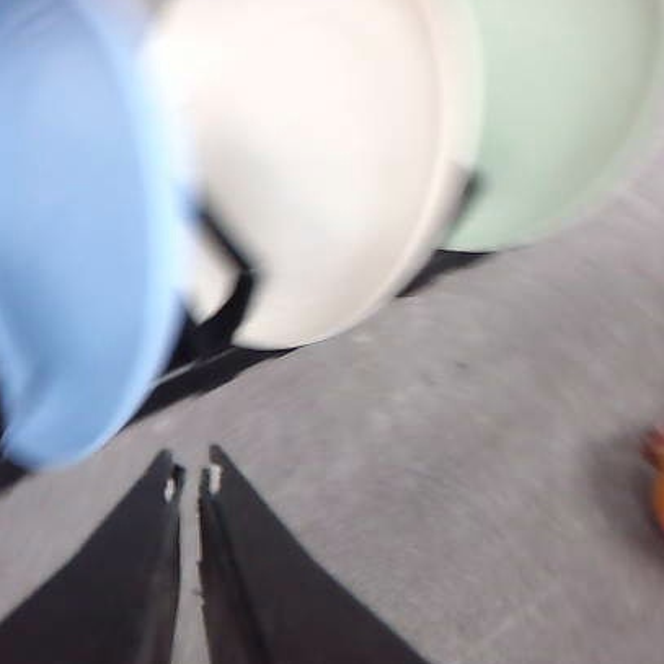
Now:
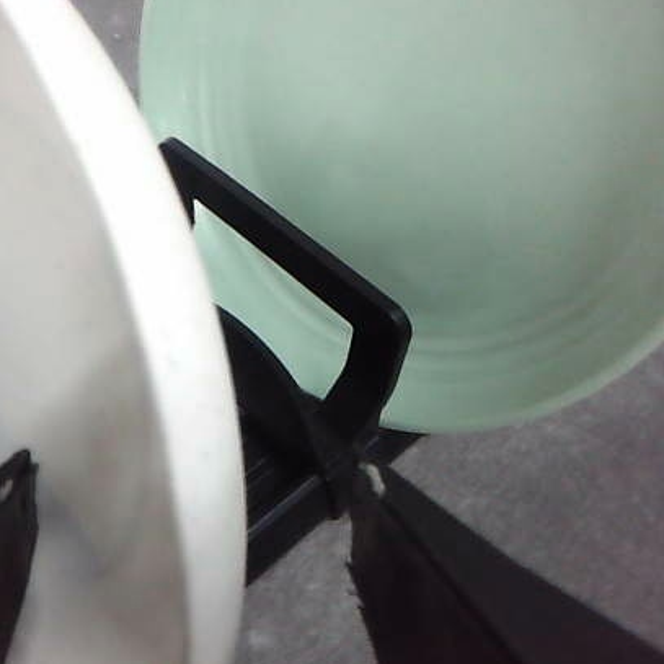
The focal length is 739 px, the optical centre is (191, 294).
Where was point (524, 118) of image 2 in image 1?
[543, 95]
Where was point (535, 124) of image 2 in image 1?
[548, 99]
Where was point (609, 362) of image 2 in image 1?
[564, 210]
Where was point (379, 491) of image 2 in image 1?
on the gripper
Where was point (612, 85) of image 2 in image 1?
[588, 84]
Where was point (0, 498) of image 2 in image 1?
on the gripper
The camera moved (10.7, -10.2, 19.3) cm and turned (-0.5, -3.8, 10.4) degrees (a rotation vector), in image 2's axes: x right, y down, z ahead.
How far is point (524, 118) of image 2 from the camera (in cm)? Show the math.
In image 1: (543, 95)
Lens distortion: small
Without the rotation = (543, 95) rotated by (0.5, 3.8, -10.4) degrees = (561, 14)
Shift in y = 14 − 118 = -104 px
Pixels from centre = 14 − 294 = -280 px
Depth = (focal length × move down − pixels from centre × move ahead) ÷ shift = (739 × (-10.2) − (-280) × 19.3) ÷ (-104) = (-7537.8 − (-5404)) ÷ (-104) = -2133.8 ÷ (-104) = 20.5 cm
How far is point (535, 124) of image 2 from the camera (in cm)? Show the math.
In image 1: (548, 99)
Lens distortion: small
Without the rotation = (548, 99) rotated by (0.5, 3.8, -10.4) degrees = (567, 17)
Shift in y = 17 − 124 = -107 px
Pixels from centre = 17 − 294 = -277 px
Depth = (focal length × move down − pixels from centre × move ahead) ÷ shift = (739 × (-10.2) − (-277) × 19.3) ÷ (-107) = (-7537.8 − (-5346.1)) ÷ (-107) = -2191.7 ÷ (-107) = 20.5 cm
